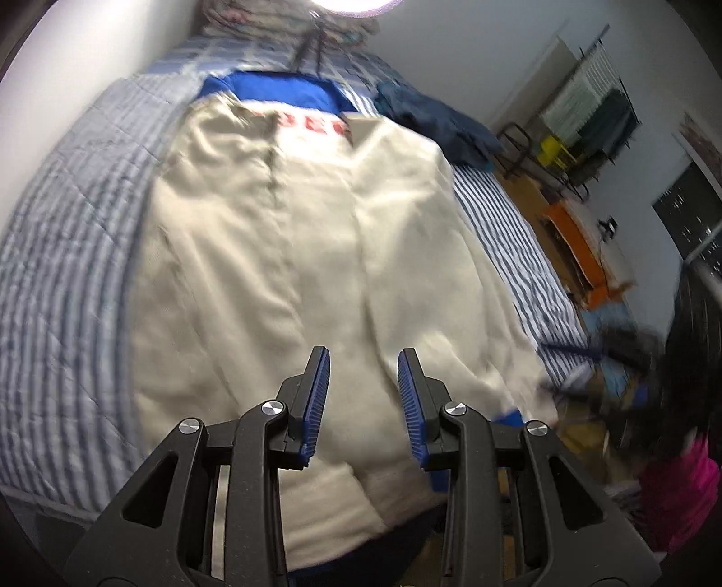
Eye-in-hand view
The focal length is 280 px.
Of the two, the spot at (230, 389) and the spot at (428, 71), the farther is the spot at (428, 71).
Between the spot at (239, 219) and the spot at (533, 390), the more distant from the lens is the spot at (533, 390).
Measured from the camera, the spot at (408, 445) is 201 millimetres away.
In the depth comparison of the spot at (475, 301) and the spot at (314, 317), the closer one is the spot at (314, 317).
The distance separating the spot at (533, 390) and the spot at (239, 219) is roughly 399 millimetres.
